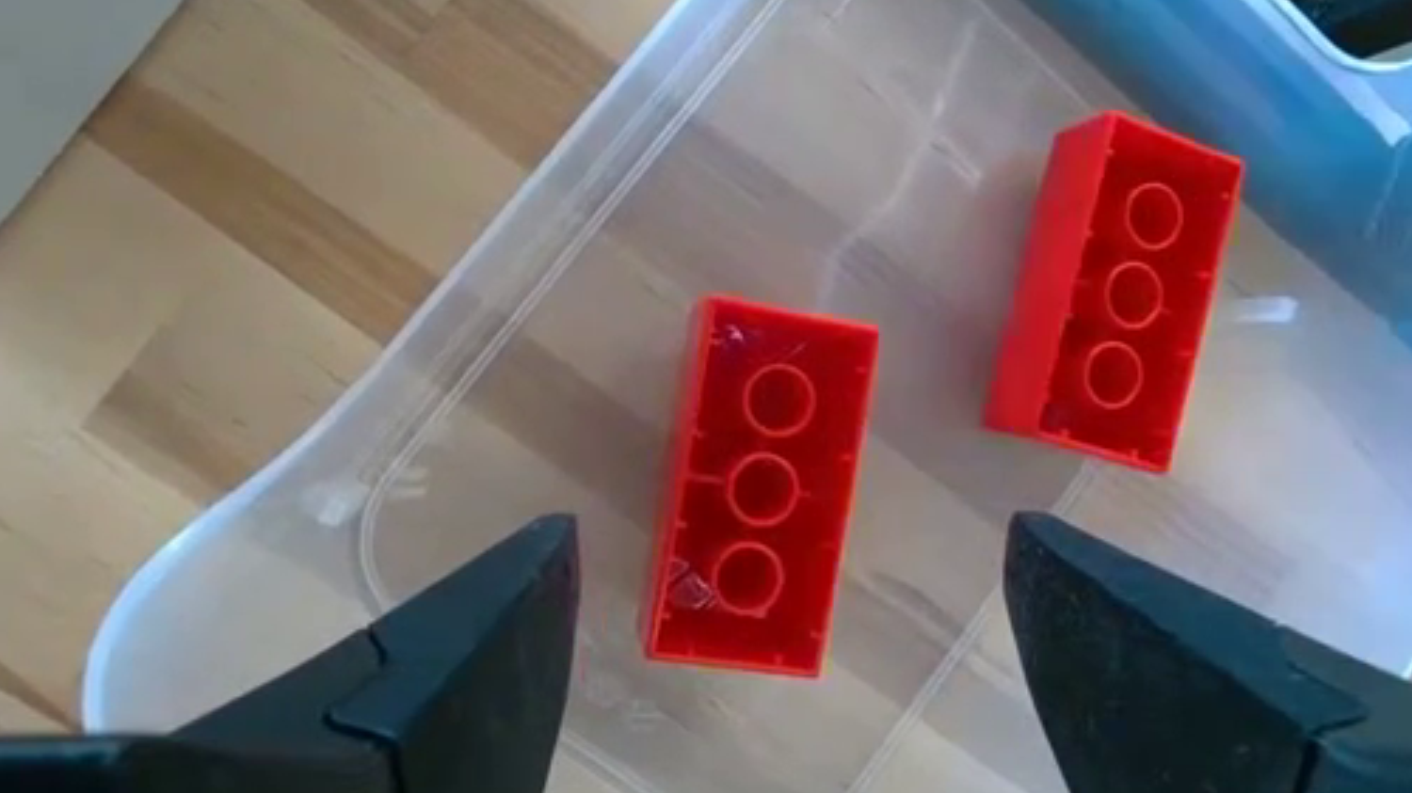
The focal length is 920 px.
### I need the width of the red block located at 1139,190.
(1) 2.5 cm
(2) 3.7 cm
(2)

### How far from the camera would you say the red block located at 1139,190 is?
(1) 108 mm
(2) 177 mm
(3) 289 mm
(2)

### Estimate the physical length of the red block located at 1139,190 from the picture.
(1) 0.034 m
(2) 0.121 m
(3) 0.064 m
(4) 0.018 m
(3)

